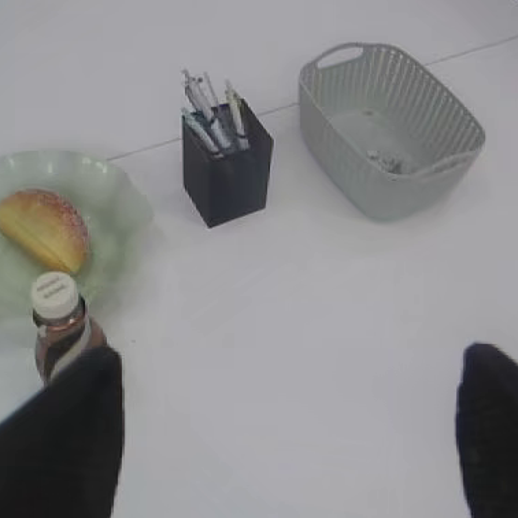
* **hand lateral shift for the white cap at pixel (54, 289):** Left 6.5 in
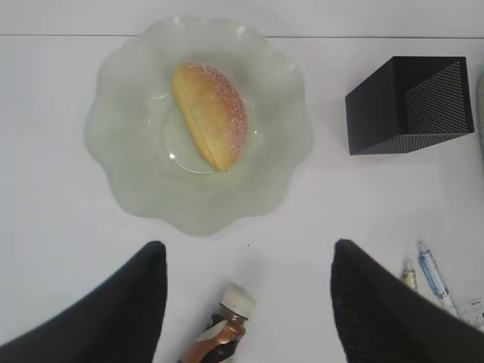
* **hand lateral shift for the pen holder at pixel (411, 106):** Right 7.4 in
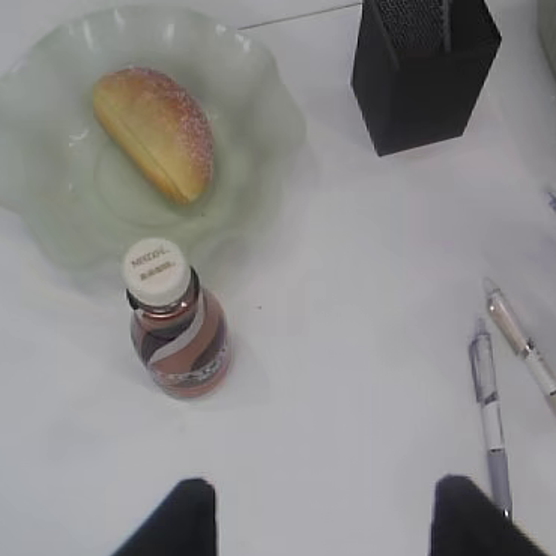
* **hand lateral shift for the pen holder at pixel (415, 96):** Right 2.6 in
